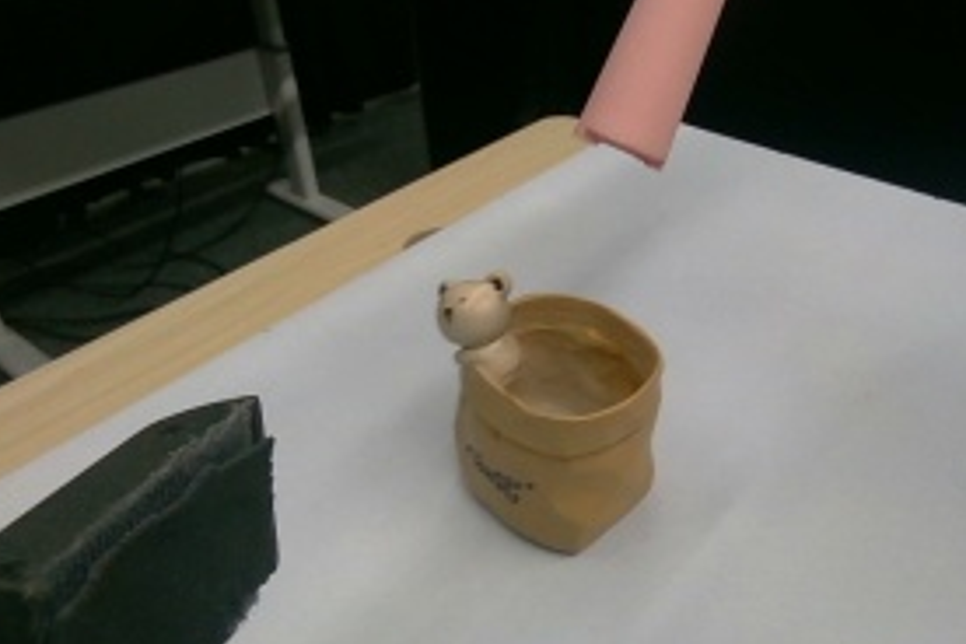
From the image, the width of the tan pot is estimated at 3 inches.
